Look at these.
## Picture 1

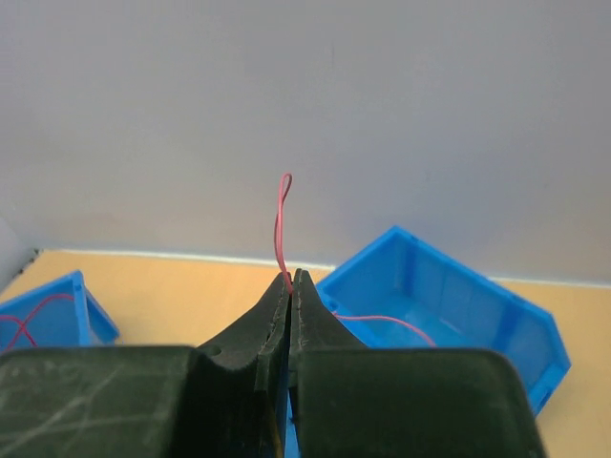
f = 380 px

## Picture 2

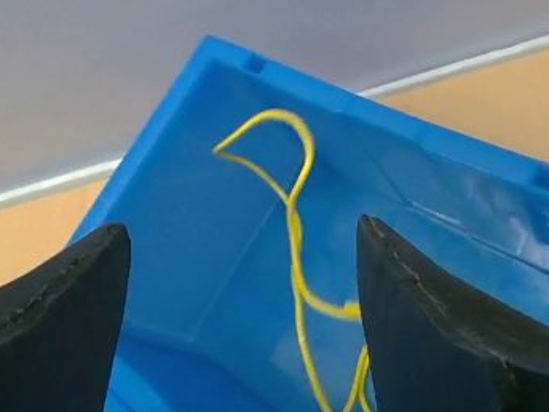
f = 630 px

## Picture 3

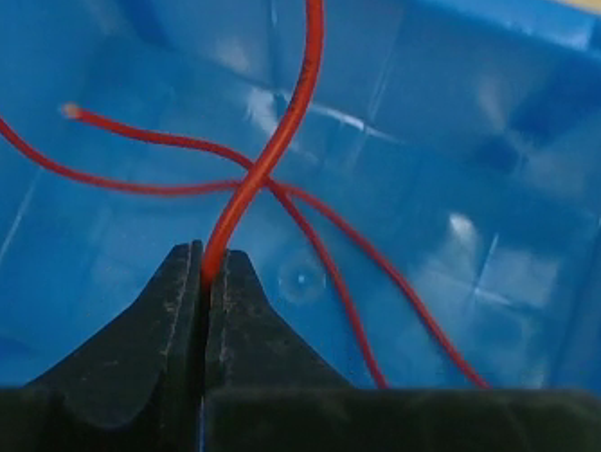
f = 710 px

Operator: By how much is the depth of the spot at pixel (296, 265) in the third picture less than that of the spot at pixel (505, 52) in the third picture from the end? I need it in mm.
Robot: 87 mm.
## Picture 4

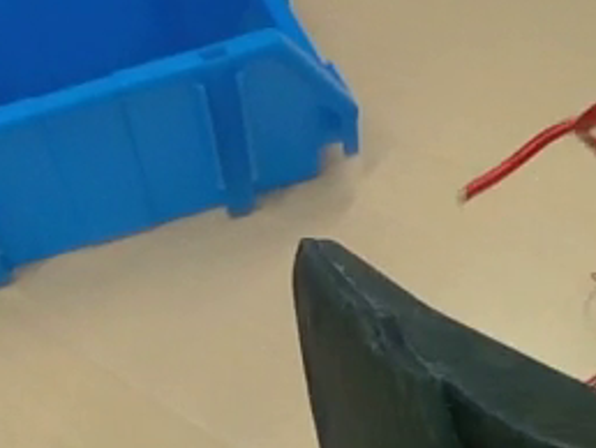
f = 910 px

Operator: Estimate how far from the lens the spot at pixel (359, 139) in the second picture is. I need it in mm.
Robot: 265 mm.
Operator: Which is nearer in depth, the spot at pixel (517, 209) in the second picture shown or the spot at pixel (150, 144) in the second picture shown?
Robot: The spot at pixel (517, 209) in the second picture shown.
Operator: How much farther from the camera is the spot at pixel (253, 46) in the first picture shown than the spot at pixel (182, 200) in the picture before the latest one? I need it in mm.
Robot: 136 mm.
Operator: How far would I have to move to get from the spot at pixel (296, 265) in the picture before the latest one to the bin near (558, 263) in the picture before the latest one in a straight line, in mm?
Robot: 95 mm.
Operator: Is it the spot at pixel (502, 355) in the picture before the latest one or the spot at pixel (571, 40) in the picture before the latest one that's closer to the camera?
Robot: The spot at pixel (571, 40) in the picture before the latest one.
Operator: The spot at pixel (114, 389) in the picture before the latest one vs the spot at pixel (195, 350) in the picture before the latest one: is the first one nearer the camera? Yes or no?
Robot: Yes.
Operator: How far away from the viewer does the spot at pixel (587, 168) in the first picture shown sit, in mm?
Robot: 406 mm.
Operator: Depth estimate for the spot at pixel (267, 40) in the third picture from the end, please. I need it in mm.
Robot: 336 mm.
